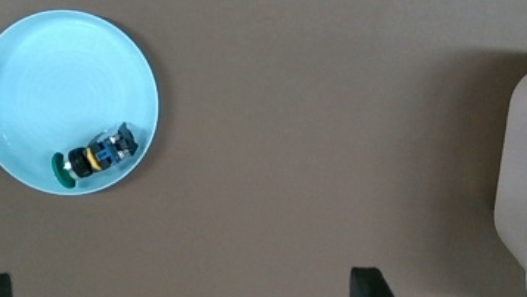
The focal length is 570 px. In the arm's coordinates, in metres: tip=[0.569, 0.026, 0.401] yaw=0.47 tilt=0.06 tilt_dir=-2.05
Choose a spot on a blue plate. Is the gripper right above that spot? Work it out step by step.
Blue plate: pixel (61, 77)
Spot straight below the gripper: (231, 77)
Gap right in the picture ≈ -0.171 m
Gap up in the picture ≈ 0.002 m
Picture right, in the arm's axes = (cos(yaw), sin(yaw)) = (cos(0.47), sin(0.47)) = (0.892, 0.453)
Picture up, in the arm's axes = (-sin(yaw), cos(yaw)) = (-0.453, 0.892)
Move = gap right · picture right + gap up · picture up = -0.171 · (0.892, 0.453) + 0.002 · (-0.453, 0.892) = (-0.153, -0.076) m
New position = tip + move = (0.569, 0.026) + (-0.153, -0.076) = (0.416, -0.050) m
Length of the move = √((-0.153)² + (-0.076)²) = 0.171 m
Lined up (within 0.02 m)? 0.171 ≥ 0.02, so no
